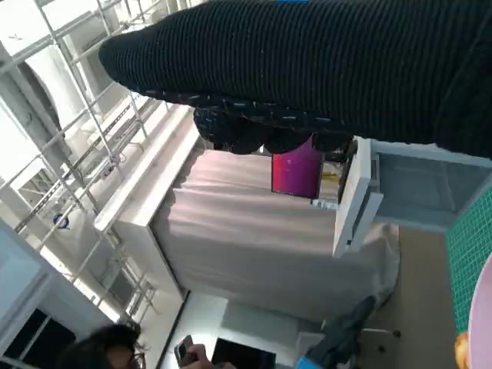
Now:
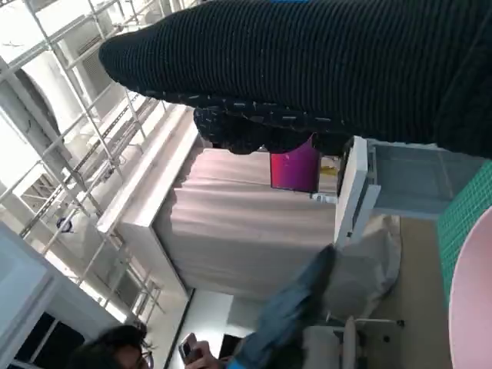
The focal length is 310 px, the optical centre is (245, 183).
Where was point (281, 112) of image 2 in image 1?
on the gripper
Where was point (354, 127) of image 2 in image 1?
on the gripper
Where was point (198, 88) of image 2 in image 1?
on the gripper
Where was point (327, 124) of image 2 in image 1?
on the gripper
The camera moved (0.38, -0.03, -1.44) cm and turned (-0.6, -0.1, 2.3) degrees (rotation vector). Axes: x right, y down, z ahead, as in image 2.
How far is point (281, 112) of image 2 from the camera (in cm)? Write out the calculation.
Match in image 1: it moves with the camera, so can't triangulate
Depth ~ 7.1 cm
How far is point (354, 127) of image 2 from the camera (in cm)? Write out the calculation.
Match in image 1: it moves with the camera, so can't triangulate
Depth ~ 6.7 cm
